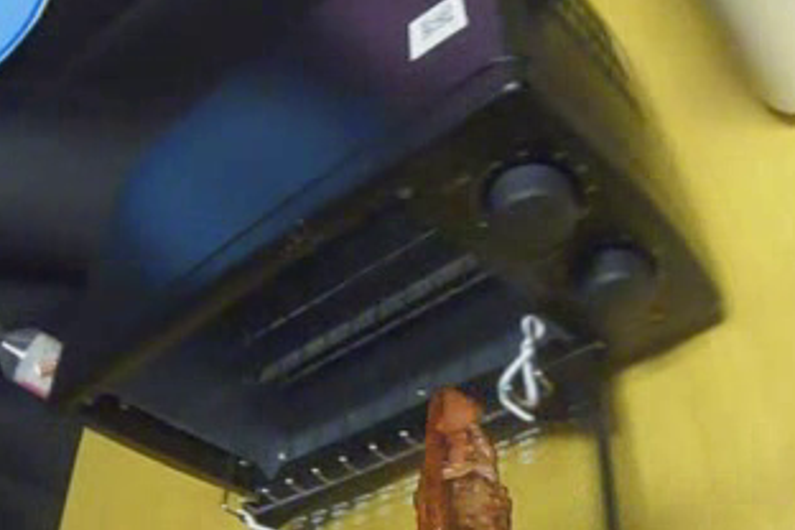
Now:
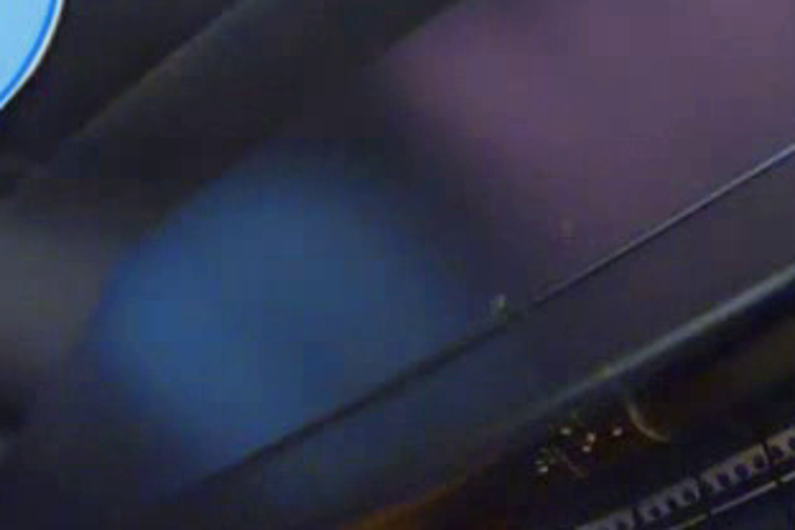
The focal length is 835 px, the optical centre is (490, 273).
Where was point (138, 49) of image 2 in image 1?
out of view
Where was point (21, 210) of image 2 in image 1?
[43, 117]
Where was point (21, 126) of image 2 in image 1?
[34, 54]
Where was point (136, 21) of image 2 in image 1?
out of view
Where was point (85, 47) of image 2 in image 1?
out of view
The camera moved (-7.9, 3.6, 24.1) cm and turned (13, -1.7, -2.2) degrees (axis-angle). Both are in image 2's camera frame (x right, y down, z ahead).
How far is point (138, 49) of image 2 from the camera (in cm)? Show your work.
In image 1: out of view, so can't triangulate
Estimated depth ≈ 57.2 cm
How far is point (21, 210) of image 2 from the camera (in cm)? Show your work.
In image 1: (43, 117)
Lens distortion: too large to triangulate
Estimated depth ≈ 61.5 cm
